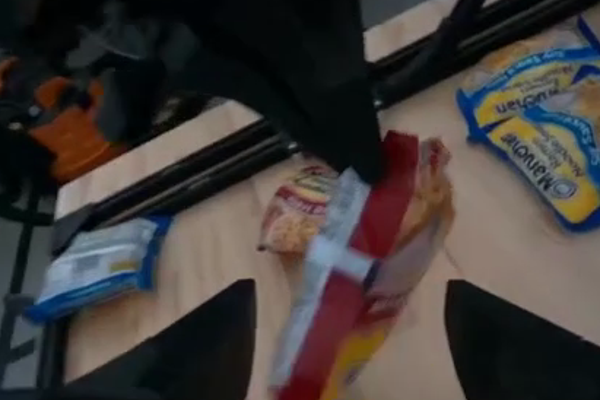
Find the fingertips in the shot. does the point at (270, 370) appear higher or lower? Lower.
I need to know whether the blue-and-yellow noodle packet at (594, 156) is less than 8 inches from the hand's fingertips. No.
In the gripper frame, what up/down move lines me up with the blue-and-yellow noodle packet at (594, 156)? Down: 1.1 inches.
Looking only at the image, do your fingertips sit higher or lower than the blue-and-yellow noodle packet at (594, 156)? Lower.
